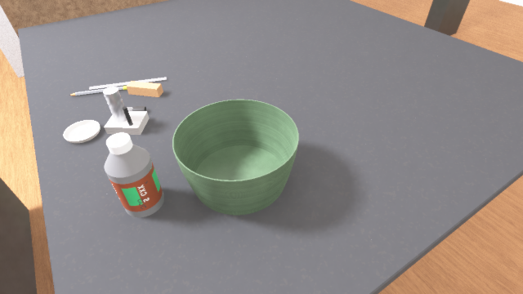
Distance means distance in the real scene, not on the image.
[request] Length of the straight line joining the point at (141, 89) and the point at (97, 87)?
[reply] 13 centimetres.
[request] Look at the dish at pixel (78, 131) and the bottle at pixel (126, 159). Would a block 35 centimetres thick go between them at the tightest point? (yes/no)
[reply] No.
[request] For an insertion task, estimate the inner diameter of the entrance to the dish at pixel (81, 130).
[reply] 6 centimetres.
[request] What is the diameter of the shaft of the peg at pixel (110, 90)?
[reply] 3 centimetres.
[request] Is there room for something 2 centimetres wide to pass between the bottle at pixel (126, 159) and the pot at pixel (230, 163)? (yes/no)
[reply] Yes.
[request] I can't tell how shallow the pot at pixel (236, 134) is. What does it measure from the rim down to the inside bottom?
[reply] 9 centimetres.
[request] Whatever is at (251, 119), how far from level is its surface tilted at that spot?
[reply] 81°.
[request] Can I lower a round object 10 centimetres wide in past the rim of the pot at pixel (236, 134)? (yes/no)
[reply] Yes.
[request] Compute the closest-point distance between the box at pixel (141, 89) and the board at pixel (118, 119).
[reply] 8 centimetres.
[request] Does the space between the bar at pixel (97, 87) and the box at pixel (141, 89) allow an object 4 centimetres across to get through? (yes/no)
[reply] No.
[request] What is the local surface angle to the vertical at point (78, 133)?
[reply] 90°.
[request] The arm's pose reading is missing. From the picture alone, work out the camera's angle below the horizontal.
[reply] 42°.
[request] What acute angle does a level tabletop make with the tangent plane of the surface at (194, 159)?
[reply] 77°.
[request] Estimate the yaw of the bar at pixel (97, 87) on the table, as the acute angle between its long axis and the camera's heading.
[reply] 77°.
